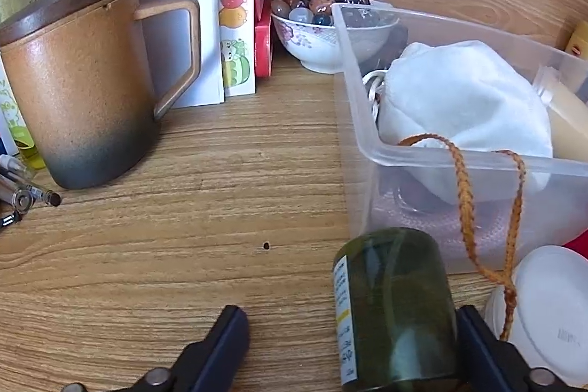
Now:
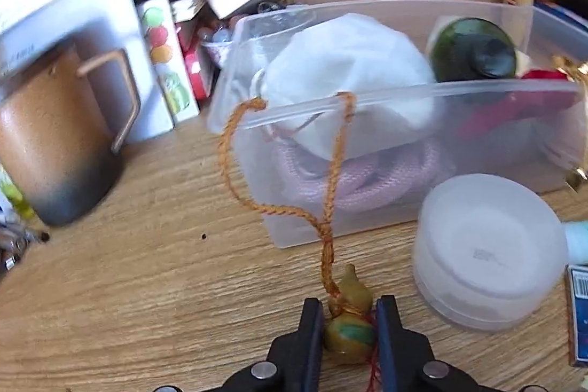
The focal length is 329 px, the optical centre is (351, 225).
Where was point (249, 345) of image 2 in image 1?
[324, 385]
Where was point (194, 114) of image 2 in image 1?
[250, 92]
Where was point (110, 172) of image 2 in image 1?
[146, 139]
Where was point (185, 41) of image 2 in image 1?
[259, 9]
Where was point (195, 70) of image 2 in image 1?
[266, 44]
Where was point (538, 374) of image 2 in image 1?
out of view
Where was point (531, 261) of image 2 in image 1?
out of view
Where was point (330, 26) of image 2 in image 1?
[474, 54]
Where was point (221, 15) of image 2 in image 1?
out of view
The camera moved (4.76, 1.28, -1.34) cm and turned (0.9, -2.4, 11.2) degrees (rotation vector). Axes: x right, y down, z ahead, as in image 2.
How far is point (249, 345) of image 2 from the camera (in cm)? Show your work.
Match in image 1: (324, 385)
Lens distortion: too large to triangulate
Depth by eye: about 12.4 cm
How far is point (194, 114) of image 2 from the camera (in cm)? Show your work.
Match in image 1: (250, 92)
Lens distortion: too large to triangulate
Depth by eye: about 24.5 cm
